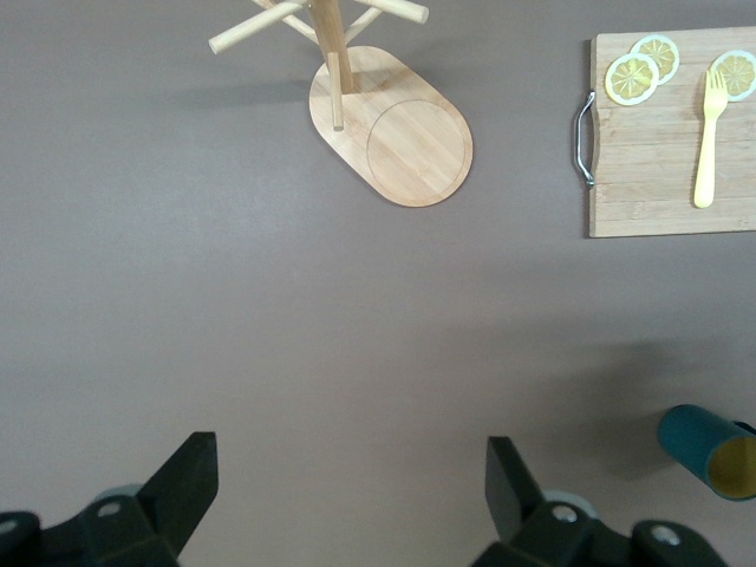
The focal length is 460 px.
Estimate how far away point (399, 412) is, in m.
0.606
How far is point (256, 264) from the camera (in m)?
0.582
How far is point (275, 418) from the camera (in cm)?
60.6
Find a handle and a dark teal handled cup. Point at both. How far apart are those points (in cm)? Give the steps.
Handle: at (704, 177), depth ~ 54.9 cm
Dark teal handled cup: at (715, 448), depth ~ 51.8 cm
Difference across the image ~ 31.6 cm
Depth difference = 54.9 - 51.8 = 3.1 cm
Straight-line distance = sqrt(difference across the image**2 + depth difference**2) = sqrt(31.6**2 + 3.1**2) = 31.8 cm
